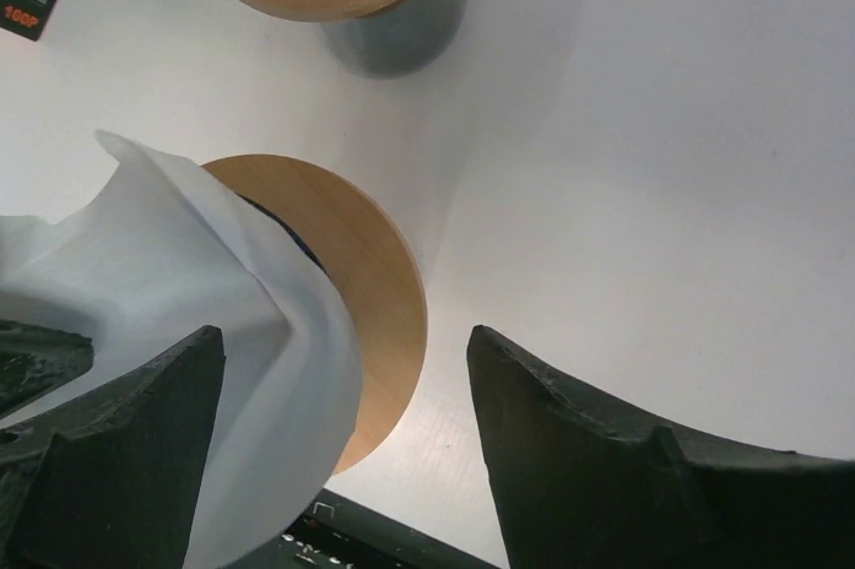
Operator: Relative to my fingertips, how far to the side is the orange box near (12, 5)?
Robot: 8.3 in to the left.
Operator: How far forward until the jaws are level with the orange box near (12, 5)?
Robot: 10.2 in.
